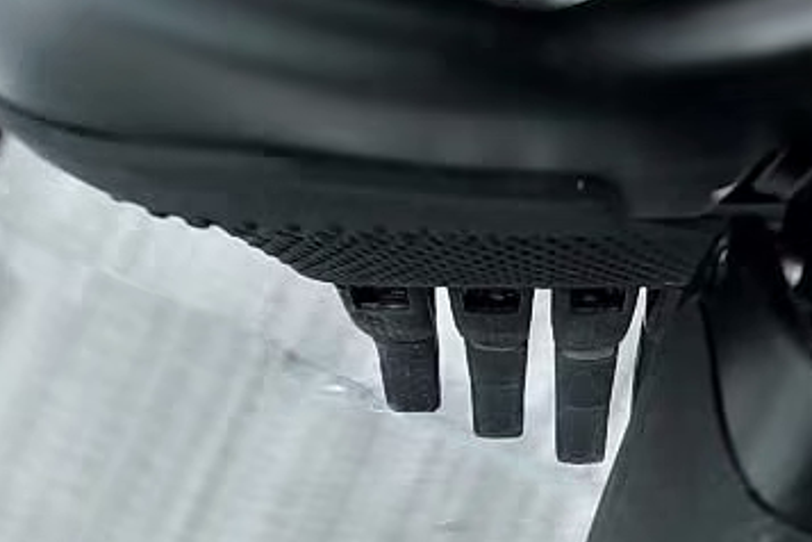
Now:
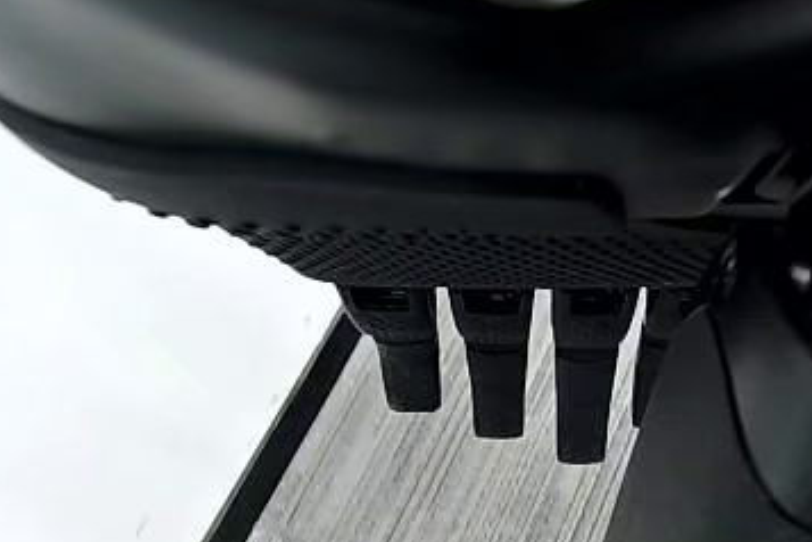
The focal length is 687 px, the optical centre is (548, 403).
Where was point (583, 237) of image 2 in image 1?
on the gripper
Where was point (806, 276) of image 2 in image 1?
on the gripper
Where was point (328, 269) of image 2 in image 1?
on the gripper
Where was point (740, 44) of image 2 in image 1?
on the gripper
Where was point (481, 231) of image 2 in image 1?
on the gripper
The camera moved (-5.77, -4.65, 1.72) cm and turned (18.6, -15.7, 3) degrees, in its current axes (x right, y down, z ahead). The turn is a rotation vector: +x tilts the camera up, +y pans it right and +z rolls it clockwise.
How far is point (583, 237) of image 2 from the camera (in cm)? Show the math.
In image 1: it moves with the camera, so can't triangulate
Estimated depth ~ 6.9 cm
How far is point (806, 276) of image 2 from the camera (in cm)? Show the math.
In image 1: it moves with the camera, so can't triangulate
Estimated depth ~ 5.9 cm
